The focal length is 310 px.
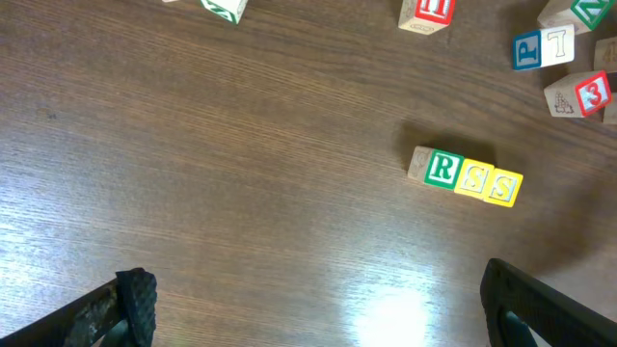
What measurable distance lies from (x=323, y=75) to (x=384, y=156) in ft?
0.294

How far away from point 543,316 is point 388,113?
228 millimetres

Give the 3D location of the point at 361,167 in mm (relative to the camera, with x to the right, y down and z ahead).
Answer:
(47, -6, 283)

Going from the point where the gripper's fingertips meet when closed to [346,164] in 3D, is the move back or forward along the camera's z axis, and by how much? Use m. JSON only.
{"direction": "forward", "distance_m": 0.185}

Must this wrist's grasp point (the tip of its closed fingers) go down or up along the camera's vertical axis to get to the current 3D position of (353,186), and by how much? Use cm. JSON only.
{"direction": "up", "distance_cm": 2.2}

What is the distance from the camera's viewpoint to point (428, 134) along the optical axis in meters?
0.285

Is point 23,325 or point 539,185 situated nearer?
point 23,325

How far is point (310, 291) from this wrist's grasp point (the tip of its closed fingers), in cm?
21.9

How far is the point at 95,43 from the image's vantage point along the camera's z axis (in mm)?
235

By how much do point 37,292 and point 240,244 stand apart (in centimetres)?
17.5

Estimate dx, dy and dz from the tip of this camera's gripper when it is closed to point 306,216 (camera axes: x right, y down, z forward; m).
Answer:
(-0.001, 0.005, 0.189)

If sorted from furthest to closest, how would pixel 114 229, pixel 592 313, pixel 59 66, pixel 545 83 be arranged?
pixel 545 83 > pixel 114 229 > pixel 59 66 > pixel 592 313

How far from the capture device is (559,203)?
319 mm

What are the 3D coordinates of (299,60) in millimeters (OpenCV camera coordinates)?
(-7, -94, 258)

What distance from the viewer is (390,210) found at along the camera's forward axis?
0.967 feet

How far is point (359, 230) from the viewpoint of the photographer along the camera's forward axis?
11.59 inches

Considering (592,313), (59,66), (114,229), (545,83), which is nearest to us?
(592,313)

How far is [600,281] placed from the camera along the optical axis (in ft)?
1.135

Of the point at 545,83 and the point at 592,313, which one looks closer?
the point at 592,313

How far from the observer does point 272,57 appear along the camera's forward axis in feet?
0.836

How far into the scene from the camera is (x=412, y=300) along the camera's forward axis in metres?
0.317

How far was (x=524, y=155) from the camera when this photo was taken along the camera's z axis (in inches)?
11.92

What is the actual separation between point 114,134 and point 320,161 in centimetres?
17.0

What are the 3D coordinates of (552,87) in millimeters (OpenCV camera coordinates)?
(224, -79, 283)

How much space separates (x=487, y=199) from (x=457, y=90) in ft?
0.329

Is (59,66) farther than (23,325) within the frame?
No

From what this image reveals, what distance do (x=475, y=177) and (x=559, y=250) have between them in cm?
16.1
